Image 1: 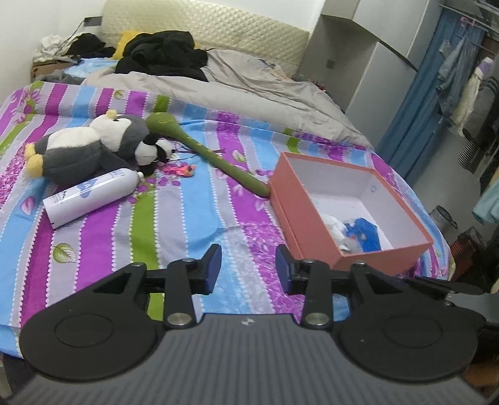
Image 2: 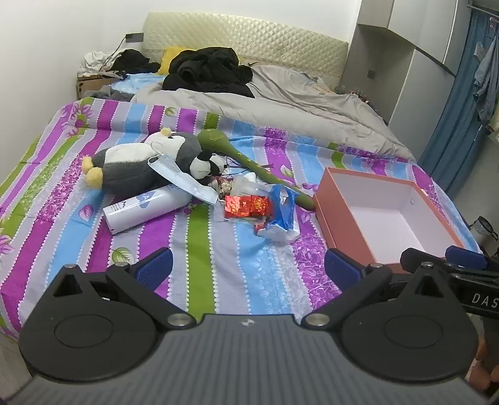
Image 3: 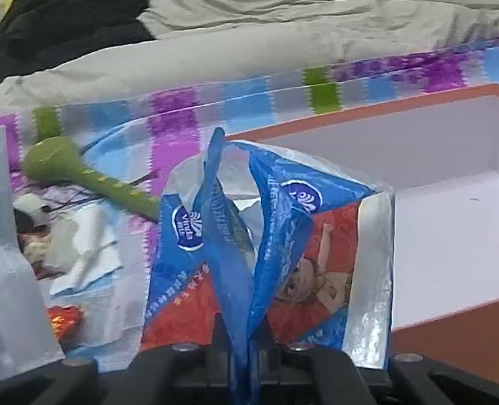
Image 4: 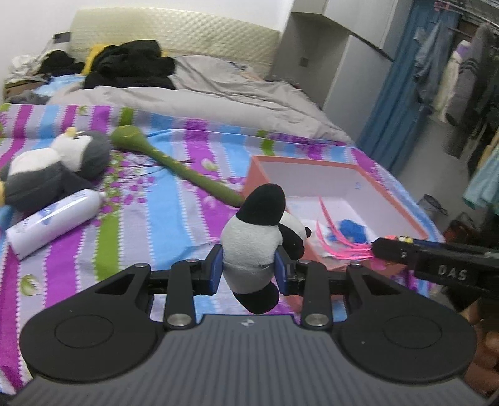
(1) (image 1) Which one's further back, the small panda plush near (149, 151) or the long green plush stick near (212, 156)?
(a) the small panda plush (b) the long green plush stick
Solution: (b) the long green plush stick
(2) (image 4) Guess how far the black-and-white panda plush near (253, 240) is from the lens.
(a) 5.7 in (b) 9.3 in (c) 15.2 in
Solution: (a) 5.7 in
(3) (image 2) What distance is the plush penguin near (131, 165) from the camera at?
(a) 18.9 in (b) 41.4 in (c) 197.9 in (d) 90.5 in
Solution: (a) 18.9 in
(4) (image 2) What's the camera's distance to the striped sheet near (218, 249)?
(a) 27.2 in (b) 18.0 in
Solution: (b) 18.0 in
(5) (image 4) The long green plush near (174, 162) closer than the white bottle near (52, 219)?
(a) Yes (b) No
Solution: (b) No
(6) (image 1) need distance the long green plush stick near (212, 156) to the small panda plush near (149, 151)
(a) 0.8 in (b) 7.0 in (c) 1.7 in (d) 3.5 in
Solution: (b) 7.0 in
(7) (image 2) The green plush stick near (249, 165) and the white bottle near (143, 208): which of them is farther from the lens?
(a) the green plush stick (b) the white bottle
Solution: (a) the green plush stick
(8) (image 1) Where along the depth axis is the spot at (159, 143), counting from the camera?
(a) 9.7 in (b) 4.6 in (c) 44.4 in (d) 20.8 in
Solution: (d) 20.8 in
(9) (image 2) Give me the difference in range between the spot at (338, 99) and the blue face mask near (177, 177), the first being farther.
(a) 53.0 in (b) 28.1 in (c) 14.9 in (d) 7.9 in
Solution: (b) 28.1 in
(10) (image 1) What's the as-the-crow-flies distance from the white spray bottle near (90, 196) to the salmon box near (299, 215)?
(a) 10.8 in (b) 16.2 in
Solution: (b) 16.2 in
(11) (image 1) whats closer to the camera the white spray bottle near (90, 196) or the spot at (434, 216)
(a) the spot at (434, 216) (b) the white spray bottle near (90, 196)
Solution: (b) the white spray bottle near (90, 196)
